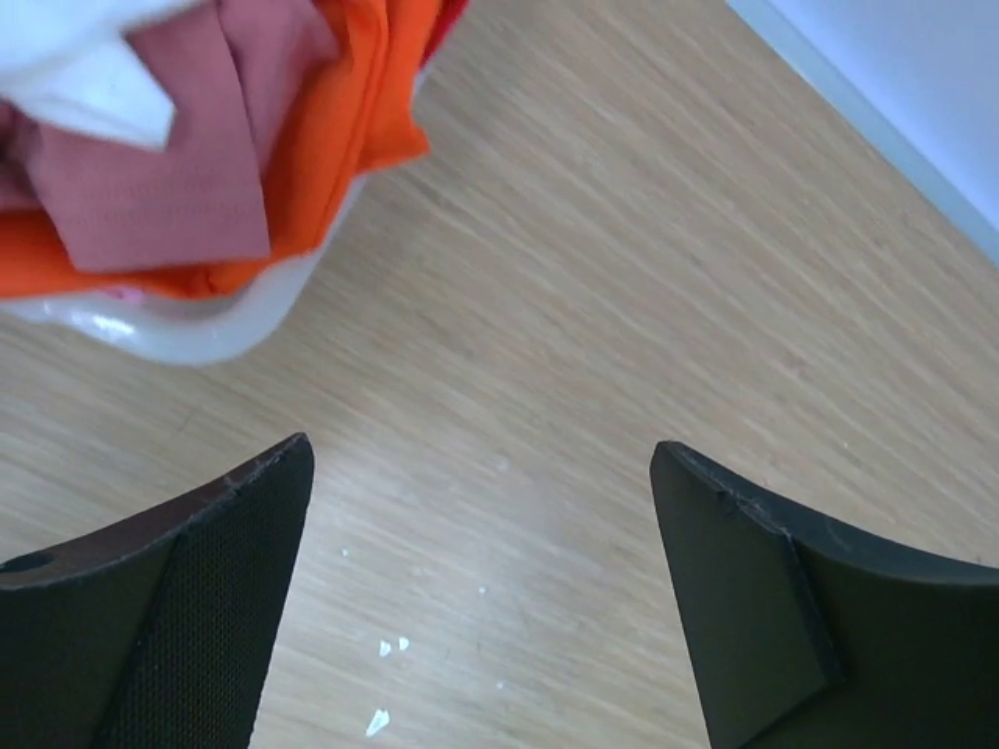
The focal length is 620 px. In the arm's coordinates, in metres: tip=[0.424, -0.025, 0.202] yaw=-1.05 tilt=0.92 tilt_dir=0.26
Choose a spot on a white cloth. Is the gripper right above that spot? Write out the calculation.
White cloth: at (74, 77)
Spot straight below the gripper: (376, 410)
Offset right in the picture ~ -0.098 m
Offset up in the picture ~ 0.096 m
Picture right, in the arm's axes = (cos(yaw), sin(yaw)) = (cos(-1.05), sin(-1.05)) = (0.498, -0.867)
Picture up, in the arm's axes = (-sin(yaw), cos(yaw)) = (0.867, 0.498)
Move = offset right * picture right + offset up * picture up = -0.098 * (0.498, -0.867) + 0.096 * (0.867, 0.498) = (0.034, 0.133) m
Goal = tip + move = (0.424, -0.025) + (0.034, 0.133) = (0.458, 0.108) m
Length of the move = sqrt(0.034**2 + 0.133**2) = 0.137 m
Lined up (within 0.02 m)? 0.137 >= 0.02, so no
